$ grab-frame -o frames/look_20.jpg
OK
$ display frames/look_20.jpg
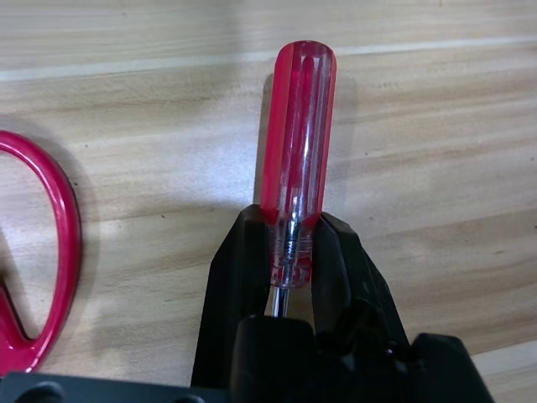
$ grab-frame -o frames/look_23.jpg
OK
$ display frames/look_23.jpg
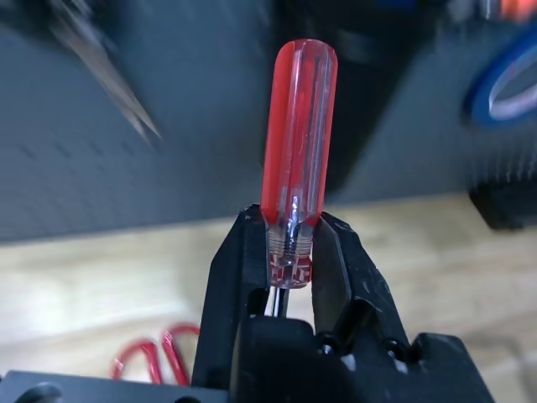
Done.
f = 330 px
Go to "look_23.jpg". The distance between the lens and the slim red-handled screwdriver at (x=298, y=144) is 4.8 inches.
